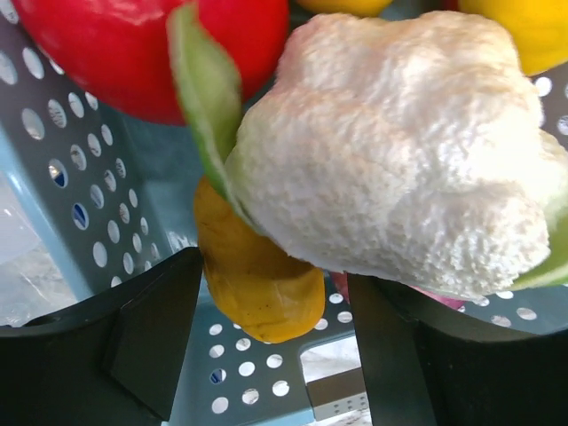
Relative to the camera, the cauliflower located at (390,151) sits at a depth of 7.6 cm.
The distance from the fingertips to the basket located at (53,177) is 8.4 cm.
The side offset from the fingertips to the cauliflower located at (390,151) works out to 2.9 cm to the right.
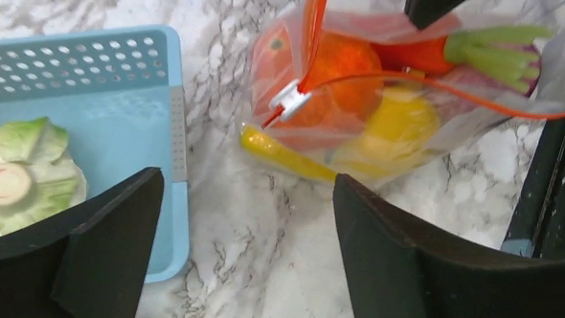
Relative to the camera, the cabbage located at (10,184) sits at a depth of 26.2 cm.
The distance from the fingertips to the blue basket located at (78,65) is 27.1 cm.
The side offset from the fingertips to the cabbage located at (10,184) works out to 17.1 cm to the left.
